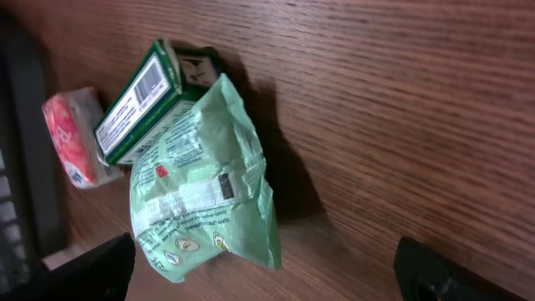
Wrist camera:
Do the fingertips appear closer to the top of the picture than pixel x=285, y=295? Yep.
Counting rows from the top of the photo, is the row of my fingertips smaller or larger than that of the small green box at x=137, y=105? The row number is larger for the fingertips.
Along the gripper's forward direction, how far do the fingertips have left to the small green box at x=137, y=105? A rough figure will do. Estimated 2 in.
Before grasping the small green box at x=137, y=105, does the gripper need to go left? yep
